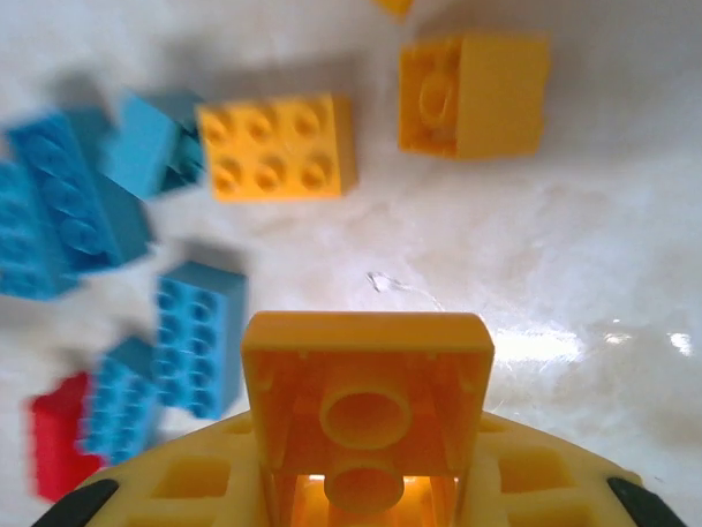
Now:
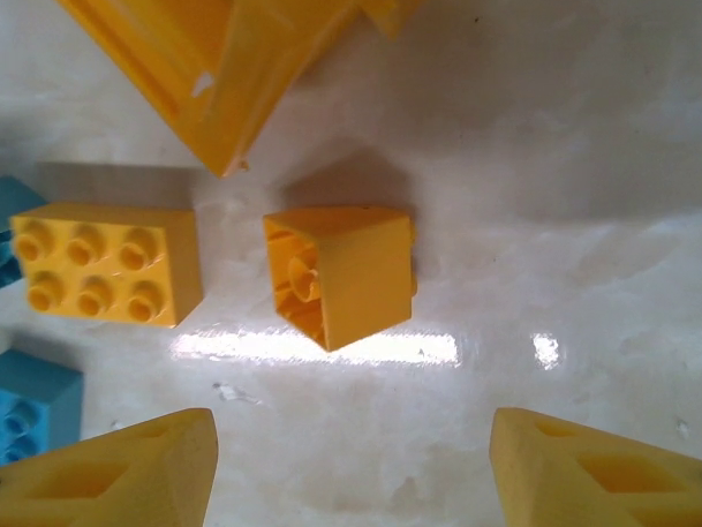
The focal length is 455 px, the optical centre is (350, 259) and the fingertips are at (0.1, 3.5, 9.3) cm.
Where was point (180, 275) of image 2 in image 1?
[343, 147]
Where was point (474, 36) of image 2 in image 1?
out of view
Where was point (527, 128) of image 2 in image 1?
out of view
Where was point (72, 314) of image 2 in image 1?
[251, 195]
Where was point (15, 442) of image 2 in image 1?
[197, 333]
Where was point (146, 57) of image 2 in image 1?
out of view
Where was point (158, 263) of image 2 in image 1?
[327, 130]
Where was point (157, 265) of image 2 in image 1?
[326, 132]
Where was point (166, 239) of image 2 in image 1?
[333, 106]
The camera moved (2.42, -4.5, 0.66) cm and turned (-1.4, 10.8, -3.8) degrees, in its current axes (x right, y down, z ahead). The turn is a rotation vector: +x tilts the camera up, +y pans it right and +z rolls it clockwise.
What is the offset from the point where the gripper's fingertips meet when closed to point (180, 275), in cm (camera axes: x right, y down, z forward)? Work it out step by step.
Match in image 1: (343, 147)
Lens distortion: small
Corrected for the turn = (343, 147) rotated by (1.4, -10.8, 3.8) degrees = (264, 130)
Parallax in y = 130 - 275 = -145 px
Pixels from centre = 130 - 259 = -129 px
Depth = (focal length * move down - pixels from centre * move ahead) / parallax = (455 * (-4.5) - (-129) * 0.66) / (-145) = (-2047.5 - (-85.14)) / (-145) = -1962.36 / (-145) = 13.5 cm
Right of the camera = (x - centre x) * depth / focal length = (180 - 350) * 13.5 / 455 = -5.0 cm
Down from the camera = (y - centre y) * depth / focal length = (275 - 259) * 13.5 / 455 = 0.5 cm
From the fingertips = (right, down, depth) - fingertips = (-5.0, 0.5, 13.5) - (0.1, 3.5, 9.3) = (-5.1, -3.0, 4.2) cm
Would the fingertips close on that exact spot? no
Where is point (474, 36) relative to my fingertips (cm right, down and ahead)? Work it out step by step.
Match in image 1: out of view, so can't triangulate
Depth by eye: about 11.5 cm
Right of the camera = (x - centre x) * depth / focal length = (474 - 350) * 11.5 / 455 = 3.1 cm
Down from the camera = (y - centre y) * depth / focal length = (36 - 259) * 11.5 / 455 = -5.6 cm
From the fingertips = (right, down, depth) - fingertips = (3.1, -5.6, 11.5) - (0.1, 3.5, 9.3) = (3.0, -9.1, 2.2) cm
Would the fingertips close on that exact spot? no
